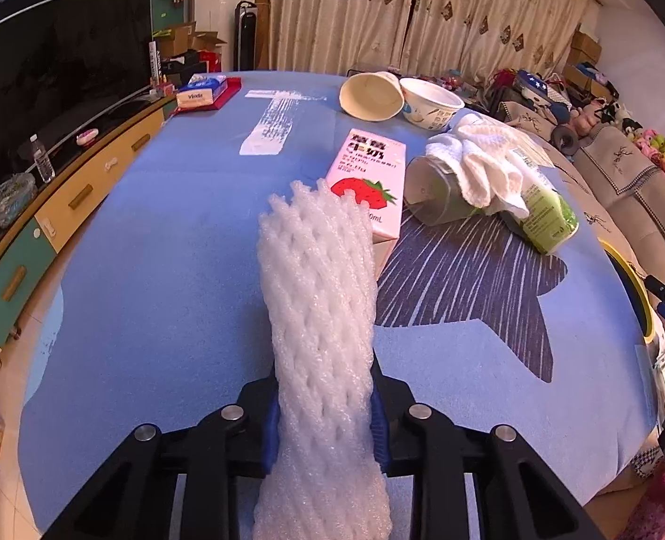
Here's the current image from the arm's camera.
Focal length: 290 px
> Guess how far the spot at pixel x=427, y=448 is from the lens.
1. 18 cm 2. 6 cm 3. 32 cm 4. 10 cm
2.
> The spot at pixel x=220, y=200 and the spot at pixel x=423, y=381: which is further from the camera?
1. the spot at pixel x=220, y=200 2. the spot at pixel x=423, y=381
1.
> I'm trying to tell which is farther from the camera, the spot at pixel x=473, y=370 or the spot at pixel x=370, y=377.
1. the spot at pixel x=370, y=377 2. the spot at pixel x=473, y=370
2.
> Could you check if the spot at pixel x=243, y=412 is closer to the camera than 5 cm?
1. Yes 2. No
2.
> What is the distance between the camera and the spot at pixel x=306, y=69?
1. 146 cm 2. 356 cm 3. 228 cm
3.
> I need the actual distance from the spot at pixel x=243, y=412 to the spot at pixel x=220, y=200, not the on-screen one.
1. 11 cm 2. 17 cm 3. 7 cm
2.
